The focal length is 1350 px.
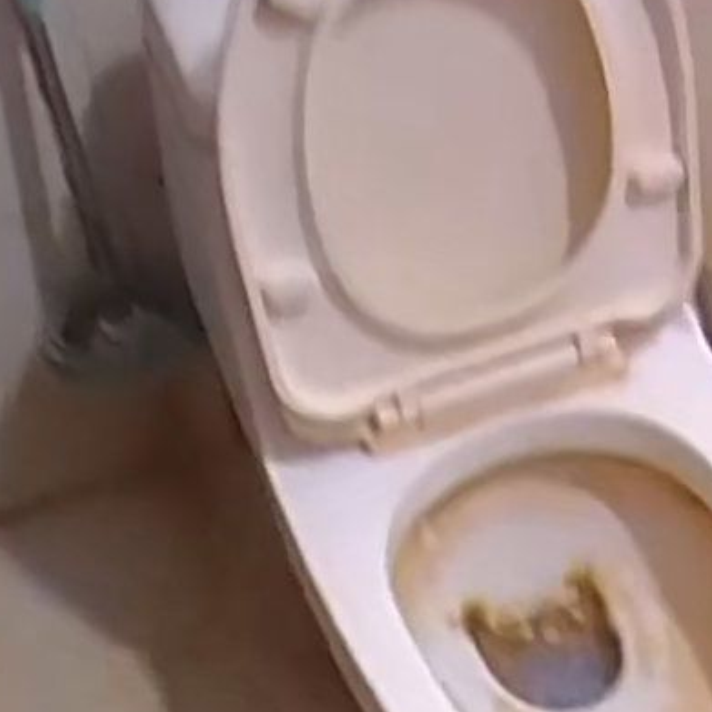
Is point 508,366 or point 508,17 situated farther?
point 508,366

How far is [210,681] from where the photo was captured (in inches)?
48.78

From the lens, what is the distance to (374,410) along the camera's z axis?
3.186ft

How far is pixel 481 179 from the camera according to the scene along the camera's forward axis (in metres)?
0.90

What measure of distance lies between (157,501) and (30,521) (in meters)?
0.14

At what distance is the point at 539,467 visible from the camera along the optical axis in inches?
41.53

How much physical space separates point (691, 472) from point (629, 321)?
0.453ft

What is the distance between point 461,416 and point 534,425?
0.06m

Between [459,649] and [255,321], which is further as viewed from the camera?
[459,649]

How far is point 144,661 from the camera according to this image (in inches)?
49.66

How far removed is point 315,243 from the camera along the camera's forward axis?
2.910 ft

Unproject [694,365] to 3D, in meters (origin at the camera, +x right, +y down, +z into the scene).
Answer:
(0.262, 0.007, 1.029)

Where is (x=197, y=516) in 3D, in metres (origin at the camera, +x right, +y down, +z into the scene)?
(-0.148, 0.151, 1.282)

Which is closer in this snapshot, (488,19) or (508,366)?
(488,19)

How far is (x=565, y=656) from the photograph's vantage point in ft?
3.60

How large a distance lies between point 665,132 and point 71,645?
743 mm

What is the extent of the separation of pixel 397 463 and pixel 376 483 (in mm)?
22

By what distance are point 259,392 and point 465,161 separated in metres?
0.21

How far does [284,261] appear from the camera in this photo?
88.8 cm

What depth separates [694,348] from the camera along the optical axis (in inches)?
40.68

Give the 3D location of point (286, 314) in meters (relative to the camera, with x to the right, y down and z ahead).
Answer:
(-0.046, -0.028, 0.909)

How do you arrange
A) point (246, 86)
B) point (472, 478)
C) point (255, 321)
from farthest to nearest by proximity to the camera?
1. point (472, 478)
2. point (255, 321)
3. point (246, 86)

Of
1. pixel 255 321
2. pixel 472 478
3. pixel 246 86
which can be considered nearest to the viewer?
pixel 246 86
